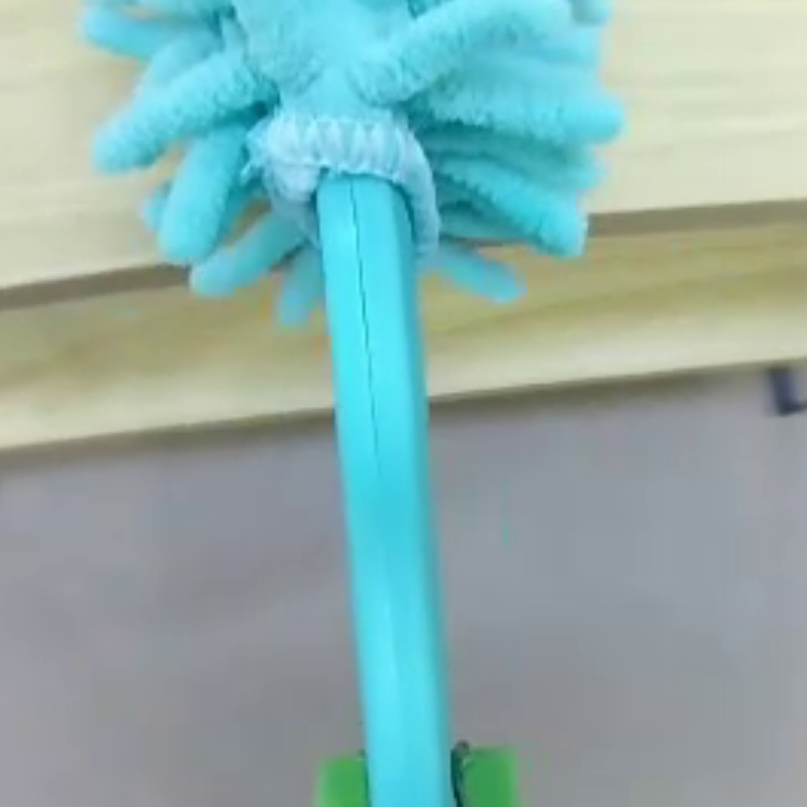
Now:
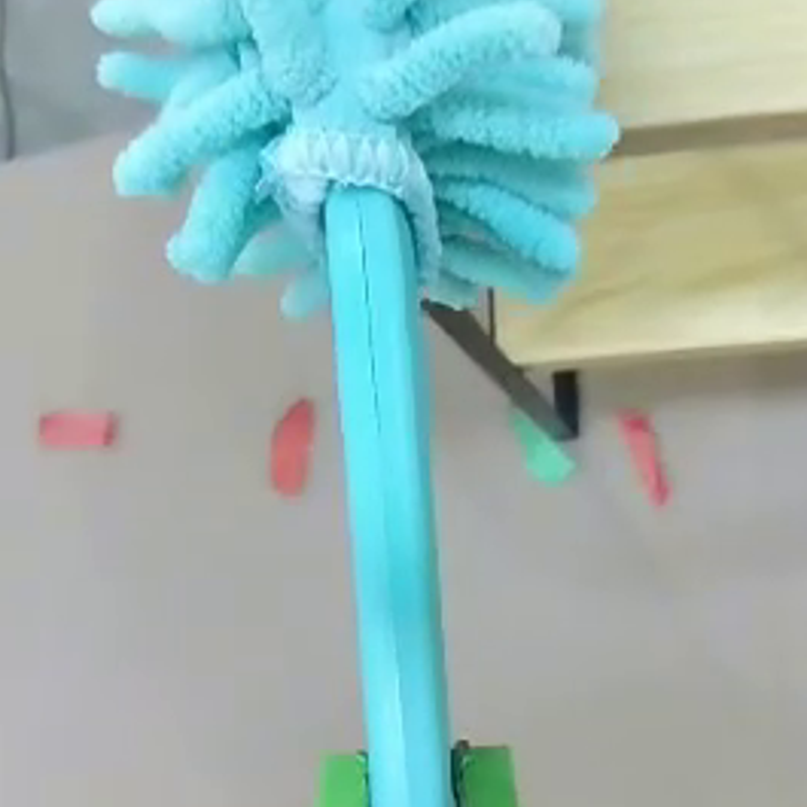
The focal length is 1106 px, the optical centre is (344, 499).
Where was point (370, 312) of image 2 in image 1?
moved
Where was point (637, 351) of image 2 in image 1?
out of view
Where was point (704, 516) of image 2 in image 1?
[102, 576]
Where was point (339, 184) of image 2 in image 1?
moved
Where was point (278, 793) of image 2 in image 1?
out of view
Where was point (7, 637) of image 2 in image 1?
out of view
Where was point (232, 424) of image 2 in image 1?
out of view
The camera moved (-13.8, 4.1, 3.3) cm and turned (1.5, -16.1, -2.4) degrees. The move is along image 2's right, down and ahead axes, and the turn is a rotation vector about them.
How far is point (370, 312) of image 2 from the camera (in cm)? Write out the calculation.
In image 1: it moved, so can't triangulate
Depth ~ 12.3 cm
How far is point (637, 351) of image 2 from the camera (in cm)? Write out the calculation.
In image 1: out of view, so can't triangulate
Depth ~ 36.0 cm
